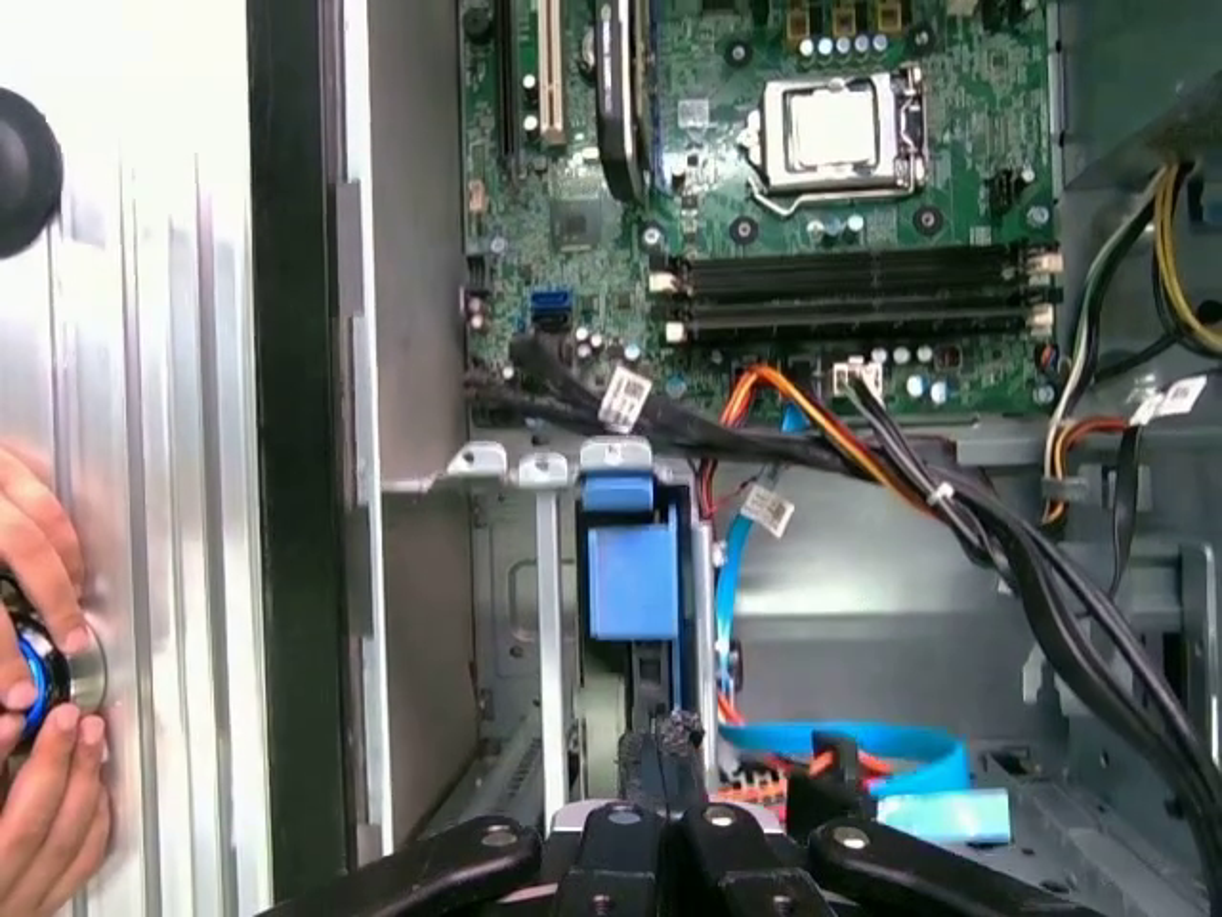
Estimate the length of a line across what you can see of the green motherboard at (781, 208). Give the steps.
Actual size: about 24.3 cm
Edge pixels: (464, 208), (1054, 208)
Size in pixels = 1054 - 464 = 590 px
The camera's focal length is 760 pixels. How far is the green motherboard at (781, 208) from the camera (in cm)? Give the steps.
Depth = focal length * actual size / size in pixels = 760 * 24.3 / 590 = 31.3 cm
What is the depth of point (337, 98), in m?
0.17
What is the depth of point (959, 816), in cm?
13.6
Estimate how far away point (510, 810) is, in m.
0.25
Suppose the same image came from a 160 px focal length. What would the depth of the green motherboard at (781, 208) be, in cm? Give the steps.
Depth = focal length * actual size / size in pixels = 160 * 24.3 / 590 = 6.6 cm
